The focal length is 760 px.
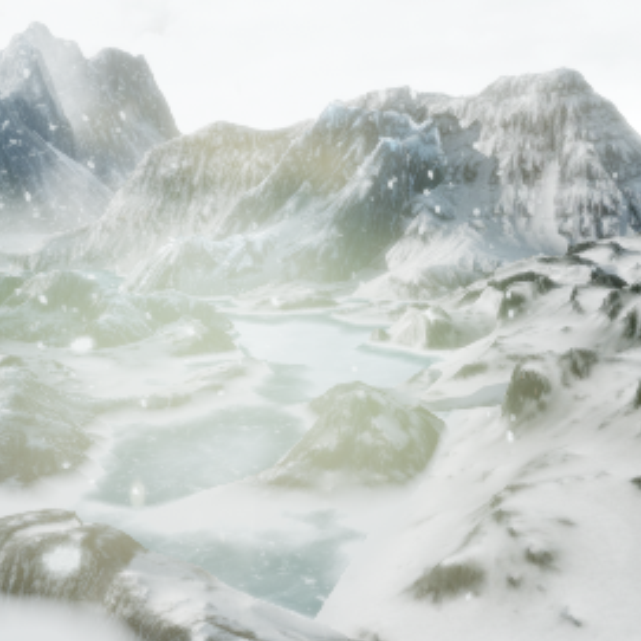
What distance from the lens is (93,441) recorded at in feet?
25.7

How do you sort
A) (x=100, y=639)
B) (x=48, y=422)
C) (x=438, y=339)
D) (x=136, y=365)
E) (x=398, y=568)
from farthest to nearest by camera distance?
(x=438, y=339)
(x=136, y=365)
(x=48, y=422)
(x=398, y=568)
(x=100, y=639)

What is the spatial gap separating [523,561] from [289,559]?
1915mm

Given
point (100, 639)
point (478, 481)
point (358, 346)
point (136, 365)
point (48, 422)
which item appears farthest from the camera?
point (358, 346)

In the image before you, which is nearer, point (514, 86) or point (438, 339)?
point (438, 339)

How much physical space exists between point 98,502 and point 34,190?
43.4 metres

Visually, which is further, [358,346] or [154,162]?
[154,162]

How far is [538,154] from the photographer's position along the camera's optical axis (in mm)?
20963

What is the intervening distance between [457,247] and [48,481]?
13.6 meters

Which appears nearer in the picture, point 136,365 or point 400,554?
point 400,554

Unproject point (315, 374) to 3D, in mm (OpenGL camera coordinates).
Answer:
(-113, -724, -11474)

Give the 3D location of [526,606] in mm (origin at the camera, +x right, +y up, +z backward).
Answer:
(1046, -1447, -4436)

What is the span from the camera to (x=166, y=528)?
6267mm

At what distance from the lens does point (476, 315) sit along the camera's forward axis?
40.4 feet

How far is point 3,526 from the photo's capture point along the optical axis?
5.49 m

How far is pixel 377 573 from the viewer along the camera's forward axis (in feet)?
17.6

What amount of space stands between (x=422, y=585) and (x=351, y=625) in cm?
47

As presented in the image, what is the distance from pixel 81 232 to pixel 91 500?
2191cm

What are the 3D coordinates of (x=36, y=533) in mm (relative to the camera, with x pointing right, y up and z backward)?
(-1952, -1418, -5295)

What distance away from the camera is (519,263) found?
1519 cm

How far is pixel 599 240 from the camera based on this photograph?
18291mm

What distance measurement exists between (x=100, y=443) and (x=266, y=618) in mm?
3755

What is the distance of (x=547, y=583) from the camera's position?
14.8 ft
